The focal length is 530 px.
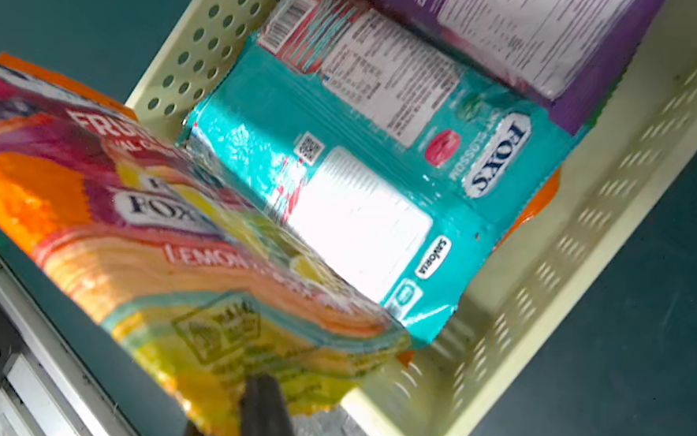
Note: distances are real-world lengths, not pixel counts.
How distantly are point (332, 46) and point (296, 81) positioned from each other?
0.026m

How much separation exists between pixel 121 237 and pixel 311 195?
7.29 inches

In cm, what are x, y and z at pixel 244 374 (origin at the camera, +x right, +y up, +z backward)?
(-1.7, -2.3, -9.0)

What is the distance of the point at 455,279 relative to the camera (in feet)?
0.886

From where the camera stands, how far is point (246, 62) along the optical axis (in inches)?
11.09

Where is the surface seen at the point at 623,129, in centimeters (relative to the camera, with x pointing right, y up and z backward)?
(13.1, 4.4, -29.6)

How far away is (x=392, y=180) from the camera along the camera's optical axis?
0.885 ft

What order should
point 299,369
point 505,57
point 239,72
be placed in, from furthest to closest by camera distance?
point 239,72 > point 505,57 > point 299,369

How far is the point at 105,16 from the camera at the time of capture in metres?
0.367

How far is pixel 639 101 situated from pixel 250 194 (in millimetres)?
197

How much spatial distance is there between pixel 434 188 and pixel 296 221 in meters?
0.069

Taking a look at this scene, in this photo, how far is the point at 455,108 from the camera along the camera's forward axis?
0.269 metres

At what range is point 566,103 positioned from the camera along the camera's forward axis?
25.1cm

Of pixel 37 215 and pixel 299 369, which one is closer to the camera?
pixel 37 215

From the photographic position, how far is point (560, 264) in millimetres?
254

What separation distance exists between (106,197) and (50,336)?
32.9 centimetres

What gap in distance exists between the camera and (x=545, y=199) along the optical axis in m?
0.287

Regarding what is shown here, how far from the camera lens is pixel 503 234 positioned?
0.874 ft

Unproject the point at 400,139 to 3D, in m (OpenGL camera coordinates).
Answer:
(0.024, 0.037, -0.269)

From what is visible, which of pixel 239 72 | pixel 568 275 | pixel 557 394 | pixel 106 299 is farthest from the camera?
pixel 557 394

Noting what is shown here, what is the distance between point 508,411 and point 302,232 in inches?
5.08

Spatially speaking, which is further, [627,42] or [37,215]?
[627,42]

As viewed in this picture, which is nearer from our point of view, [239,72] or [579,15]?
[579,15]
